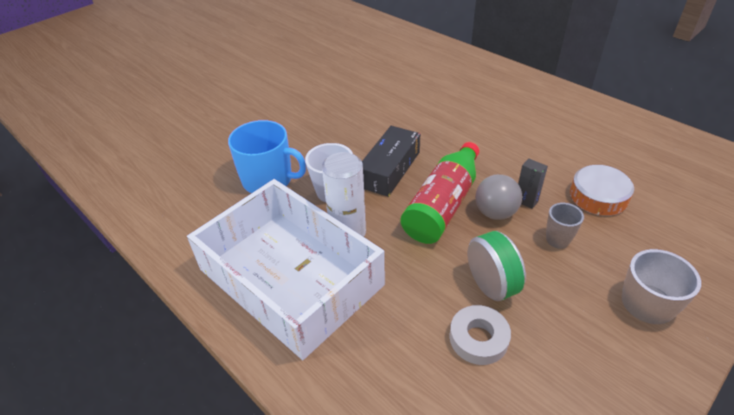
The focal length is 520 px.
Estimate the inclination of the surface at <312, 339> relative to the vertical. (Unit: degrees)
0

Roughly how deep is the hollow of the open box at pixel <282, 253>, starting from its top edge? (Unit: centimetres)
6

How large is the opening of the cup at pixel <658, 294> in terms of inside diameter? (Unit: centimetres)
7

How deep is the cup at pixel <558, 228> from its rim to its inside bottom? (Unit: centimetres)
5

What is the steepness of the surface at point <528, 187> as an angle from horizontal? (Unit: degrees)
90

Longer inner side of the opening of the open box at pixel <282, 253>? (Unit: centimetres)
20

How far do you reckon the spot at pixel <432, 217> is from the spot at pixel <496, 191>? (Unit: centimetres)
10

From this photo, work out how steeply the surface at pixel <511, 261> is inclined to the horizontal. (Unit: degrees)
36

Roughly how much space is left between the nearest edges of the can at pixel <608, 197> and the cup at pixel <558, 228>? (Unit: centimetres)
6

